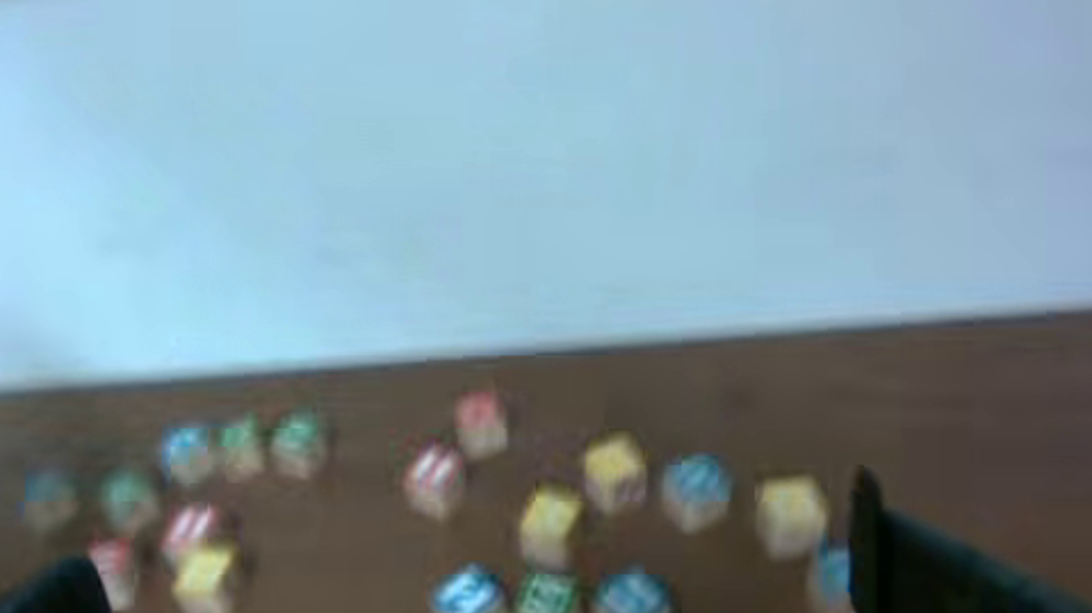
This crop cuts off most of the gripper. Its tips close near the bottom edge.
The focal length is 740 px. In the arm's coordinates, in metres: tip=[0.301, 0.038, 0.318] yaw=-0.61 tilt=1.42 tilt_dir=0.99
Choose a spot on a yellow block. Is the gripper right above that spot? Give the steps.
Yellow block: pixel (550, 513)
Spot straight below the gripper: below the picture
Gap right in the picture ~ 0.015 m
Gap up in the picture ~ 0.272 m
Picture right, in the arm's axes = (cos(yaw), sin(yaw)) = (cos(-0.61), sin(-0.61)) = (0.820, -0.573)
Picture up, in the arm's axes = (-sin(yaw), cos(yaw)) = (0.573, 0.820)
Move = gap right * picture right + gap up * picture up = 0.015 * (0.820, -0.573) + 0.272 * (0.573, 0.820) = (0.168, 0.214) m
Goal = tip + move = (0.301, 0.038) + (0.168, 0.214) = (0.469, 0.252) m
Distance to move = sqrt(0.168**2 + 0.214**2) = 0.272 m
Lined up (within 0.02 m)? 0.272 >= 0.02, so no
